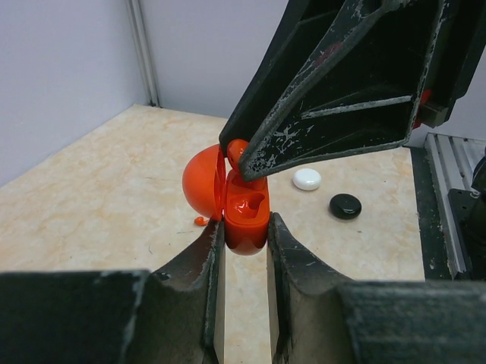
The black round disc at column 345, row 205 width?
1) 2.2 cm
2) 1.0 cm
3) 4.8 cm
3
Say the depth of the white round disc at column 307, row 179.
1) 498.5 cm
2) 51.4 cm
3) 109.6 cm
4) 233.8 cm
2
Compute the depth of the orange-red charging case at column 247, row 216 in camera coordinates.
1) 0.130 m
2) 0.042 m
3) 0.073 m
1
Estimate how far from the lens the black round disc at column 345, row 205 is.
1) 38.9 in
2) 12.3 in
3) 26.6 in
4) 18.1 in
4
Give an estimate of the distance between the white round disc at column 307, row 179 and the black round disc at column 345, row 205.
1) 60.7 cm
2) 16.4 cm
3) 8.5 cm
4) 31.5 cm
3
